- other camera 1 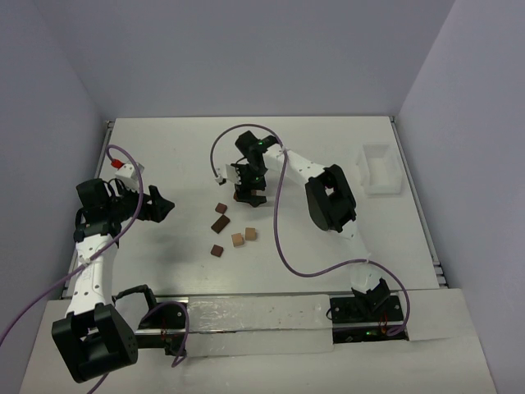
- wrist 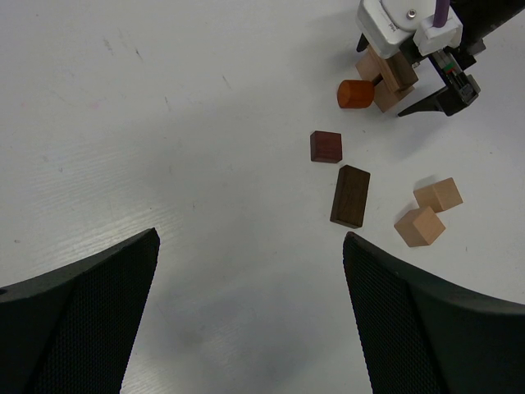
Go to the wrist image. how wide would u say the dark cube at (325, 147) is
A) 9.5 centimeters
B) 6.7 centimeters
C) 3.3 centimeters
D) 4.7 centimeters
C) 3.3 centimeters

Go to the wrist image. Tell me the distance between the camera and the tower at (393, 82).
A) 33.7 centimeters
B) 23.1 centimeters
A) 33.7 centimeters

